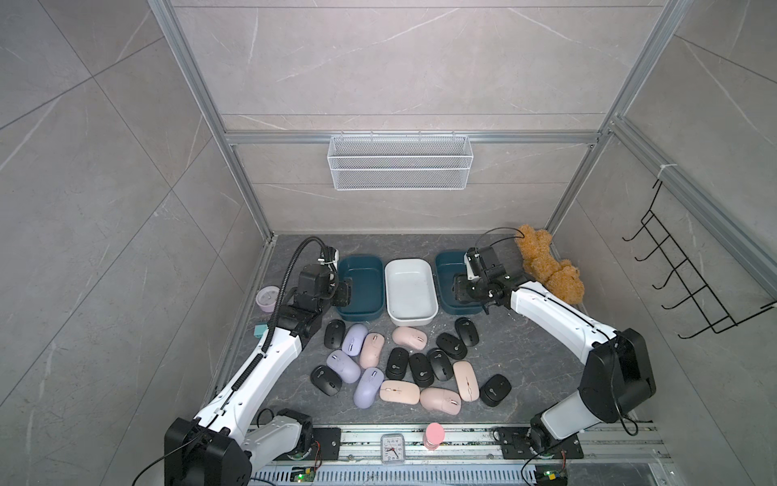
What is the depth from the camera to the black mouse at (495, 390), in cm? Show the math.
Edge pixels: (495, 373), (495, 406)
Actual size ~ 9.1 cm
Size in pixels = 406 - 373 = 33 px
Focal length ~ 290 px
Depth = focal length * actual size / size in pixels = 290 * 9.1 / 33 = 80.0 cm
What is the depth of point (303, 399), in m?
0.823
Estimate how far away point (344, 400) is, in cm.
82.3
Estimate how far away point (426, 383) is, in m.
0.835
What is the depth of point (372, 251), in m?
1.180
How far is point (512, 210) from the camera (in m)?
1.196
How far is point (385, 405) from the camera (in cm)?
81.6
